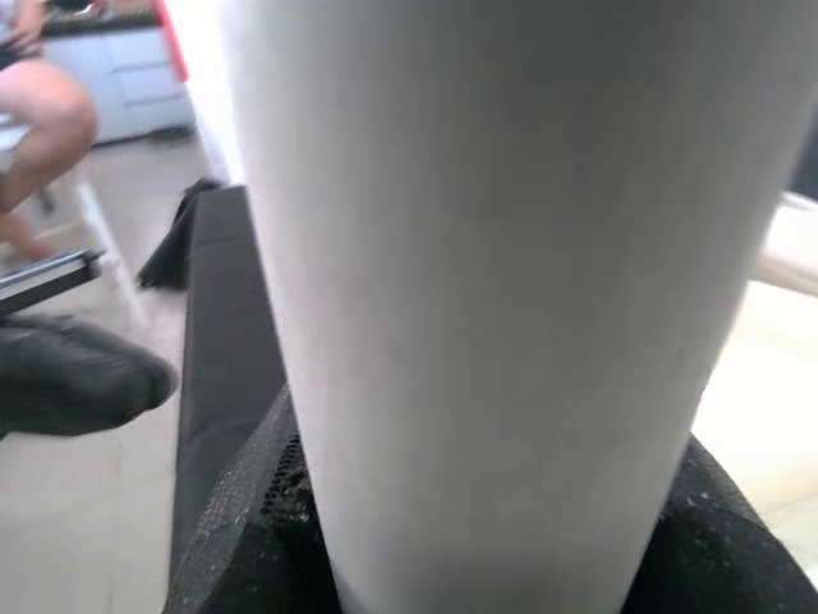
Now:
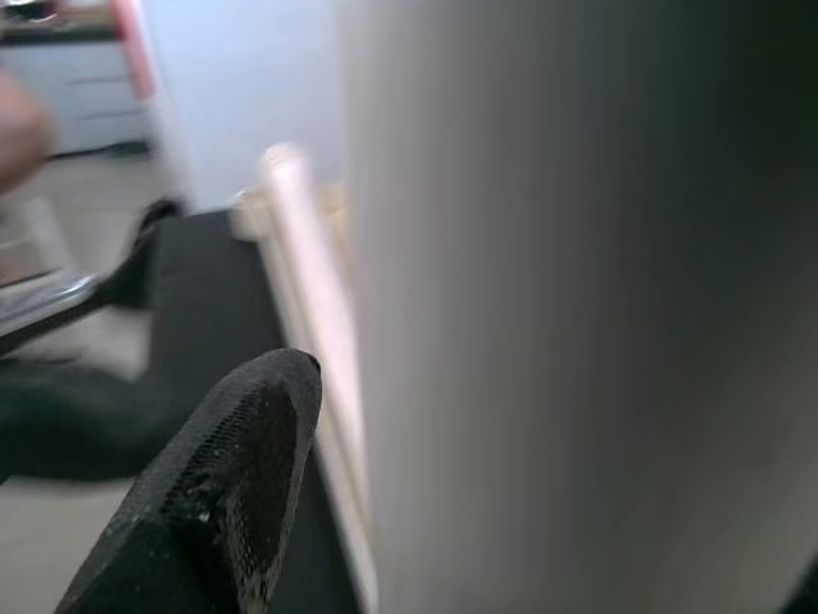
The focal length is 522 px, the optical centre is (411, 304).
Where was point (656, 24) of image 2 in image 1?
out of view
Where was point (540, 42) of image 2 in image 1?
out of view
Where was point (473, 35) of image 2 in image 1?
out of view
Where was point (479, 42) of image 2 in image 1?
out of view
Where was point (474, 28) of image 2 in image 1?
out of view
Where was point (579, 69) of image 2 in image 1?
out of view
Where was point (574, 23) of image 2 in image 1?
out of view
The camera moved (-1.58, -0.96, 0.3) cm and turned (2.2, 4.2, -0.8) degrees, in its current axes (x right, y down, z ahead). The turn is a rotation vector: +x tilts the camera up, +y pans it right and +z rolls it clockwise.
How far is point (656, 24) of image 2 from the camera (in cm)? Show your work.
In image 1: out of view, so can't triangulate
Estimated depth ~ 9.7 cm
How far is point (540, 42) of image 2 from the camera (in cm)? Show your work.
In image 1: out of view, so can't triangulate
Estimated depth ~ 9.8 cm
